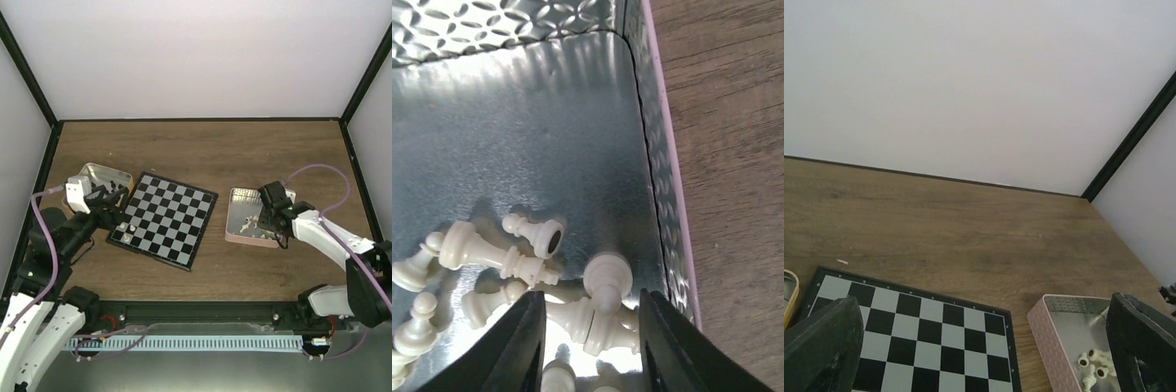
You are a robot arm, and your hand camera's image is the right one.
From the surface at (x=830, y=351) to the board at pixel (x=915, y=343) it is 0.341 m.
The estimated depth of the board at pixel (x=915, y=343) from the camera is 0.384 m.
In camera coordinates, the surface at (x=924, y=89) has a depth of 0.618 m.
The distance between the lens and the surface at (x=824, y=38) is 0.503 m.
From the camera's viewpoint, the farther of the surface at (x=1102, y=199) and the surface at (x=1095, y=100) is the surface at (x=1102, y=199).
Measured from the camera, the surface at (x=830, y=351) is 0.076 m away.
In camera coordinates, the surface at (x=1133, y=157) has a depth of 0.934 m.
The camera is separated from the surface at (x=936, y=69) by 0.601 m.
